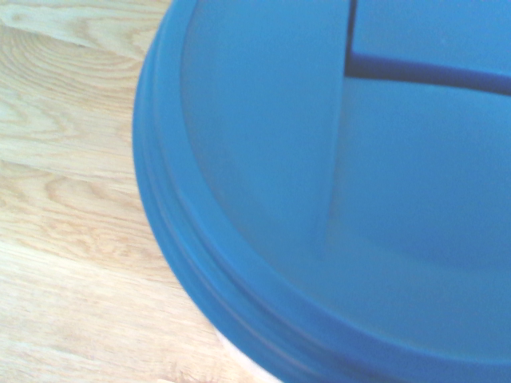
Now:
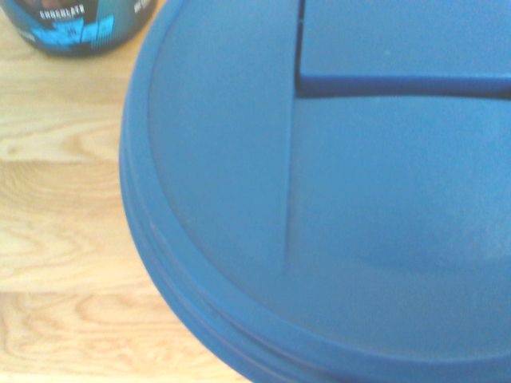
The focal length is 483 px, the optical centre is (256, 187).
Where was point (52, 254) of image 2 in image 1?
[33, 129]
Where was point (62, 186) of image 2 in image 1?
[59, 65]
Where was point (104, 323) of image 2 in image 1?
[70, 207]
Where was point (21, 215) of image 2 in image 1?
[11, 82]
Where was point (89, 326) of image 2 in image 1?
[55, 206]
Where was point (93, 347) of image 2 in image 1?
[54, 227]
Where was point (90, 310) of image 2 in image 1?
[59, 192]
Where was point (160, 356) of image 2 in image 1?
[119, 251]
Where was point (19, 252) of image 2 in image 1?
[1, 118]
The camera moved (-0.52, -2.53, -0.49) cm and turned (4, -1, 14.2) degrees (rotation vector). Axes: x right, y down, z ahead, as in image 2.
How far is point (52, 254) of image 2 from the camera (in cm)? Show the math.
Same point in image 1: (33, 129)
Lens distortion: small
Without the rotation = (33, 129) rotated by (-4, 1, -14.2) degrees = (40, 218)
Disparity in y = 218 - 254 = -36 px
Pixels from centre = 218 - 187 = 31 px
Depth = (focal length · move down - pixels from centre · move ahead) / disparity = (483 · (-2.53) - 31 · (-0.49)) / (-36) = (-1221.99 - (-15.19)) / (-36) = -1206.8 / (-36) = 33.5 cm
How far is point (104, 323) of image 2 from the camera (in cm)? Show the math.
Same point in image 1: (70, 207)
Lens distortion: small
Without the rotation = (70, 207) rotated by (-4, 1, -14.2) degrees = (93, 285)
Disparity in y = 285 - 323 = -38 px
Pixels from centre = 285 - 187 = 98 px
Depth = (focal length · move down - pixels from centre · move ahead) / disparity = (483 · (-2.53) - 98 · (-0.49)) / (-38) = (-1221.99 - (-48.02)) / (-38) = -1173.97 / (-38) = 30.9 cm
